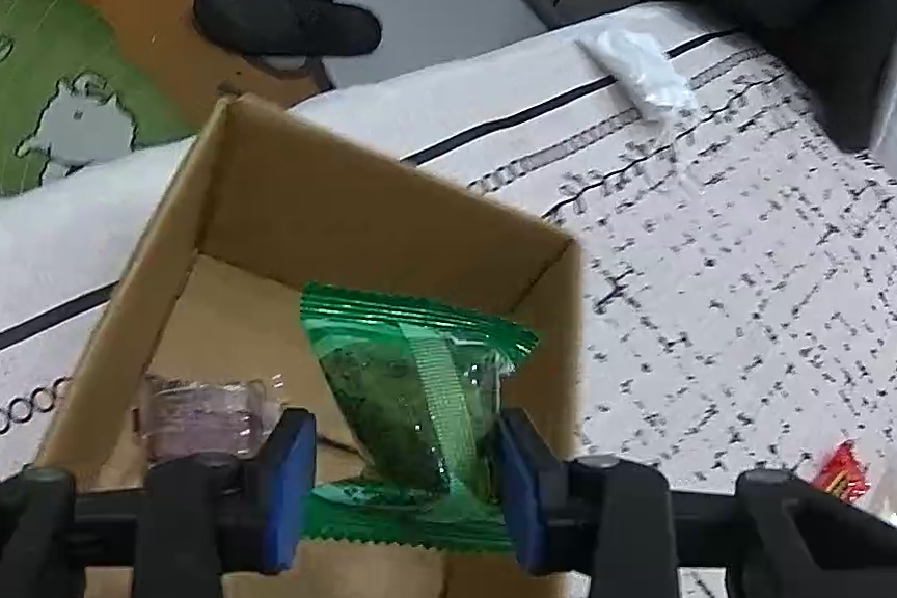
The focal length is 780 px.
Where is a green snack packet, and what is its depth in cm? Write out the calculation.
Position in the image: (413, 372)
Edge pixels: (389, 542), (422, 299)
Apparent span = sqrt((422 - 389)^2 + (542 - 299)^2) = 245 px
Real span: about 5.0 cm
Distance = focal length * real span / apparent span = 780 * 5.0 / 245 = 15.9 cm
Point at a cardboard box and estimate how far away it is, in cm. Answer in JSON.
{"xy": [269, 208], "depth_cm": 32.9}
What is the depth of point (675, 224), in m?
0.481
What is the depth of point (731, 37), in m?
0.641
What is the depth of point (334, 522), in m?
0.141
